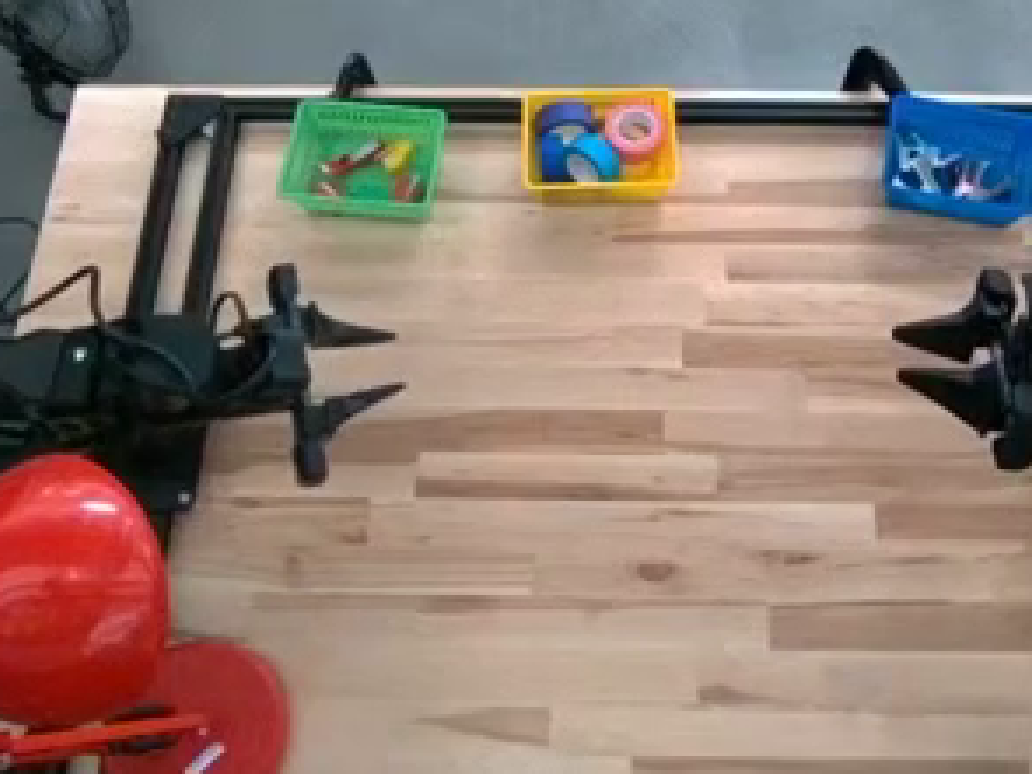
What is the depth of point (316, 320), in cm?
92.0
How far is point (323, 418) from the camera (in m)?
0.910
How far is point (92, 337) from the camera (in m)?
0.864
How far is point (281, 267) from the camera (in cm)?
91.9
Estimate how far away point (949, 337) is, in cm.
92.0
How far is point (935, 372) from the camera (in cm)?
86.6
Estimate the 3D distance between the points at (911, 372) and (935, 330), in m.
0.063
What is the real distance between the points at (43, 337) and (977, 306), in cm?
73.7
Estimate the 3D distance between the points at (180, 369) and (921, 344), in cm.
58.1
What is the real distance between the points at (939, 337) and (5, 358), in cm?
73.5
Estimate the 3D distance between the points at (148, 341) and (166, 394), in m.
0.040
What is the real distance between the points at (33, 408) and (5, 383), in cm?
2.7
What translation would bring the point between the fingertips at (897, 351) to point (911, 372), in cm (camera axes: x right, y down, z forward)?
0.4, 1.5, -2.9
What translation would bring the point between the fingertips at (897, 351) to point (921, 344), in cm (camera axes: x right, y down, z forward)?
2.6, -0.4, 2.4
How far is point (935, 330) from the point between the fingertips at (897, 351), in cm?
4.2
